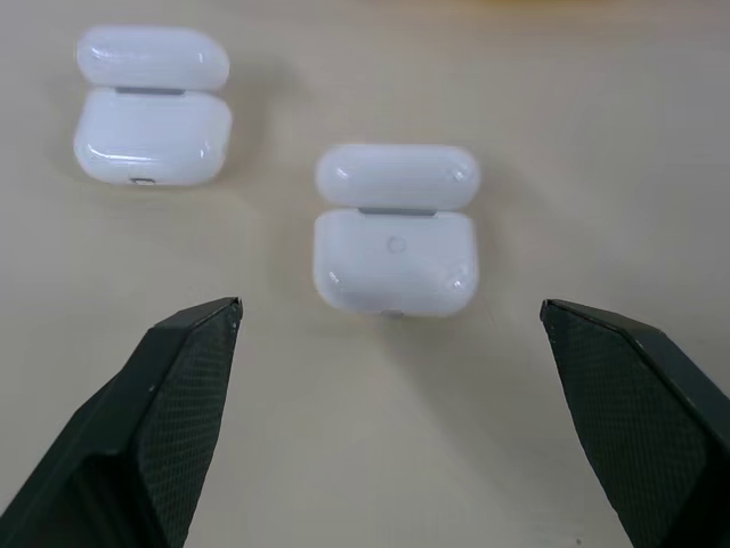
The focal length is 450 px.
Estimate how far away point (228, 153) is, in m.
0.16
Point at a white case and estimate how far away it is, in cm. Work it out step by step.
Location: (396, 256)
Edge pixels: (395, 145), (395, 312)
Apparent size = 312 - 145 = 167 px
Actual size ≈ 4.9 cm
Depth = focal length × actual size / apparent size = 450 × 4.9 / 167 = 13.2 cm
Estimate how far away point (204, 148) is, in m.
0.14
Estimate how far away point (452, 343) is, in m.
0.13
